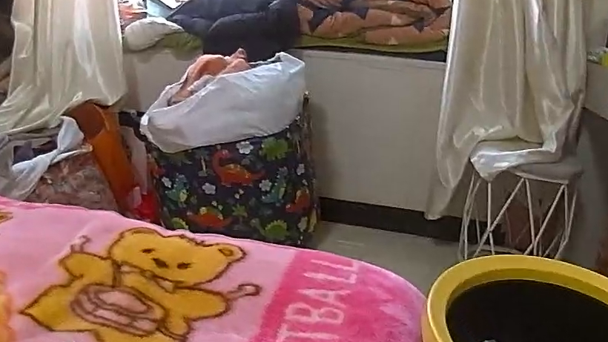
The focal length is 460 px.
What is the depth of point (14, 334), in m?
0.342
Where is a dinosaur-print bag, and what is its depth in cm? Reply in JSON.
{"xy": [251, 187], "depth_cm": 129.8}
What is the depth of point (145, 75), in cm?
179.9
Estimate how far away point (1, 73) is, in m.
1.535
